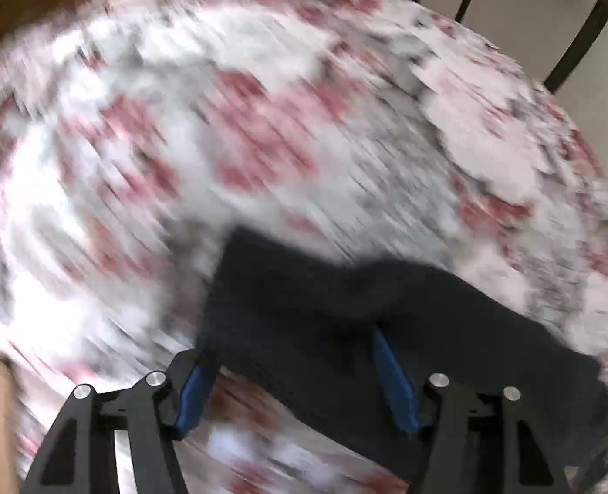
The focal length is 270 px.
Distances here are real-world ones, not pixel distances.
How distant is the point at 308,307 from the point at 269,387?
3.8 cm

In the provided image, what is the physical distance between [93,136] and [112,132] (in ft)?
0.045

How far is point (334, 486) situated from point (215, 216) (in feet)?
0.478

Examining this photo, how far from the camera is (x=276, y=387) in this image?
9.9 cm

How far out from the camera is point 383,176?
115 millimetres

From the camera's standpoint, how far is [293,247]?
0.357 feet

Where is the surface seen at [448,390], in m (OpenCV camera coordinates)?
(0.044, 0.042, 0.063)

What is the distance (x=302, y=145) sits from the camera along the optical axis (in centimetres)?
11.1

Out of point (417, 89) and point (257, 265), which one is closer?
point (257, 265)

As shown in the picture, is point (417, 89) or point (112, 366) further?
point (417, 89)

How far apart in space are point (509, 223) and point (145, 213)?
0.192 m

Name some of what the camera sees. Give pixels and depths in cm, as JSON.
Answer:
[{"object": "floral bedspread", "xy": [255, 117], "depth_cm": 10.8}]

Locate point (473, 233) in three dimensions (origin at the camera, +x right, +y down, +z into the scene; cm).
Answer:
(8.8, -0.8, 12.0)

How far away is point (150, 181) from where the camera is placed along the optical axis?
0.335 feet

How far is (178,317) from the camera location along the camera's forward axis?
107 millimetres

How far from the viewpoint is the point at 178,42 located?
0.109 m

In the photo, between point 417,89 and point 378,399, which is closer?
point 378,399

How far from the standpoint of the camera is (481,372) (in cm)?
10.4
